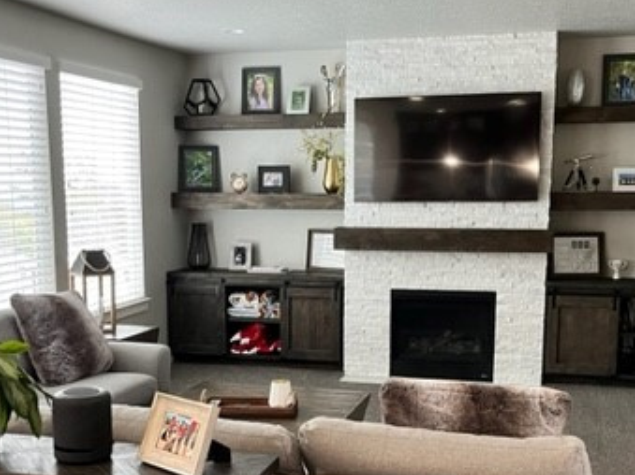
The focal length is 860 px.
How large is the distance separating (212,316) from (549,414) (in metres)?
4.65

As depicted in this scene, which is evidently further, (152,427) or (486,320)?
(486,320)

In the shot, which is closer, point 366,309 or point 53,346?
point 53,346

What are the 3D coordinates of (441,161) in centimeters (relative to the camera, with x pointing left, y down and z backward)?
(-92, -56, -645)

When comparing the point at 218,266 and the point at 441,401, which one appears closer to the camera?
the point at 441,401

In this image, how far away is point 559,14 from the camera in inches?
223

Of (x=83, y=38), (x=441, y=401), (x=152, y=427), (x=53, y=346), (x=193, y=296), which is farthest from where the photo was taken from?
(x=193, y=296)

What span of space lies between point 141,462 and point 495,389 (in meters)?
1.25

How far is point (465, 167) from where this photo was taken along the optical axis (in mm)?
6411

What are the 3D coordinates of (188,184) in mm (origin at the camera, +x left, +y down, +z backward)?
(1123, -456, -7493)

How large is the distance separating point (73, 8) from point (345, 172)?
2354 millimetres

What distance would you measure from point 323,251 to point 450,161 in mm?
1425

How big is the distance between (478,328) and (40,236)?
3269 mm

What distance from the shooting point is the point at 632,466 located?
4.55 m

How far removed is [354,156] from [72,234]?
219cm

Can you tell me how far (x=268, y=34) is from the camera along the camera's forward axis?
639 cm

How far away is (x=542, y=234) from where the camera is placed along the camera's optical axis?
6.23 m

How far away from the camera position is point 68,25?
5.84 m

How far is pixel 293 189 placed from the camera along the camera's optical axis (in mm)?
7314

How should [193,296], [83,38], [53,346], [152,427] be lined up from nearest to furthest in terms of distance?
1. [152,427]
2. [53,346]
3. [83,38]
4. [193,296]

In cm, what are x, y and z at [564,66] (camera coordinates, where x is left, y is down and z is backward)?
(-188, -129, -669)

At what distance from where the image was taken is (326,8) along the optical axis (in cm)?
542

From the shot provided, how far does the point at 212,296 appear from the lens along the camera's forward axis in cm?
715
